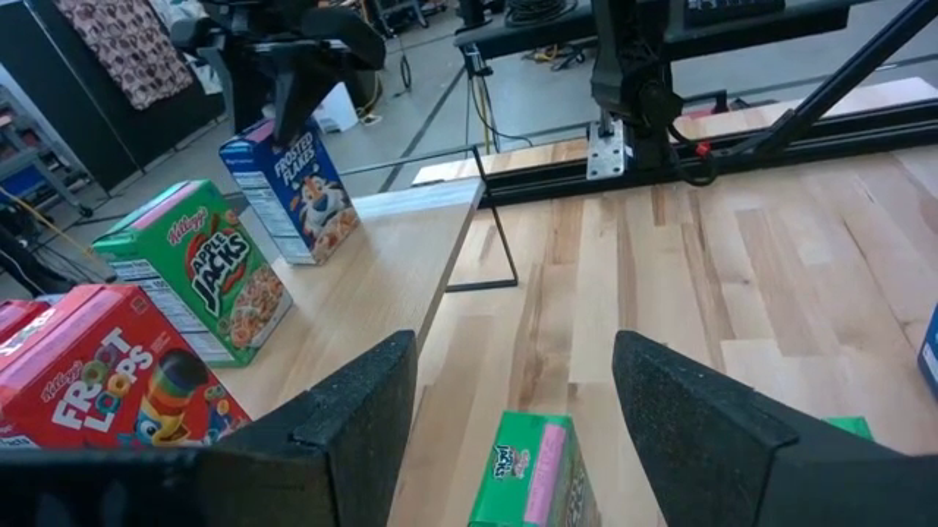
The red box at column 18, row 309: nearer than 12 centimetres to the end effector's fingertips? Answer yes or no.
no

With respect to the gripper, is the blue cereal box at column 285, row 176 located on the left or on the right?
left

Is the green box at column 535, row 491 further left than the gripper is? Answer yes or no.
no

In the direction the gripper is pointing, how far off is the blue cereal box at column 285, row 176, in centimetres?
30.2 centimetres

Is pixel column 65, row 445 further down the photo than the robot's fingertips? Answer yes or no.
yes

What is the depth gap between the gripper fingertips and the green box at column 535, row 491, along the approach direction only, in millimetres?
88 millimetres

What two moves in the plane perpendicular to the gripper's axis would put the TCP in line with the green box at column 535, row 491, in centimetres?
2.1 centimetres right, 13.0 centimetres down

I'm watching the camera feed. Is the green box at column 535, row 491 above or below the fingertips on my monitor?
below

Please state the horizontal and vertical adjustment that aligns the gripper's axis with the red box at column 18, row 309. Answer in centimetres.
24.2 centimetres left, 4.6 centimetres down

